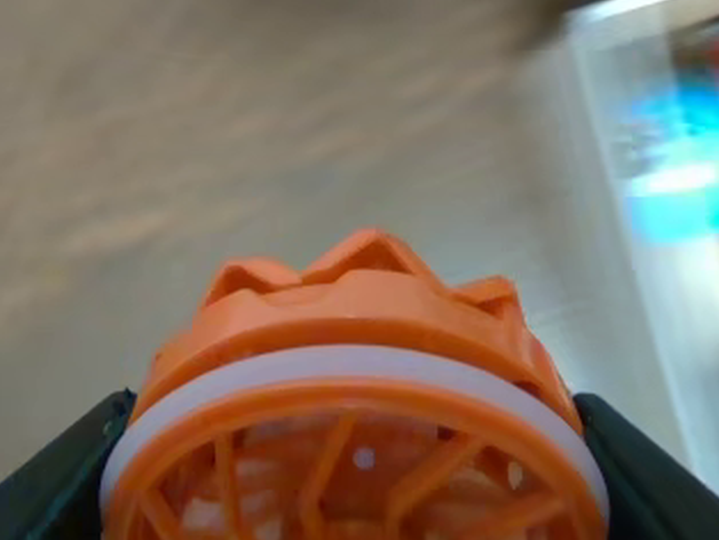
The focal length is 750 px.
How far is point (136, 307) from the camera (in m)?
0.296
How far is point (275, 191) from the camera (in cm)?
29.6
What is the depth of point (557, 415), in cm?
7.4
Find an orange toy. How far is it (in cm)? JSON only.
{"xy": [351, 445], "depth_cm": 7.1}
